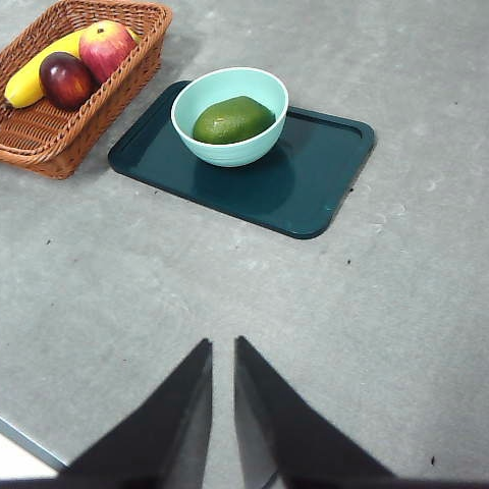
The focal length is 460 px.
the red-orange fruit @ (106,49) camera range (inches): 21.5
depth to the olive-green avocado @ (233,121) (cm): 46.6
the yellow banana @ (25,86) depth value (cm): 56.5
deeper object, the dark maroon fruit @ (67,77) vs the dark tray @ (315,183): dark maroon fruit
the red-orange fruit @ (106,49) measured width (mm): 66
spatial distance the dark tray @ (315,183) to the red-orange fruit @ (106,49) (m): 0.298
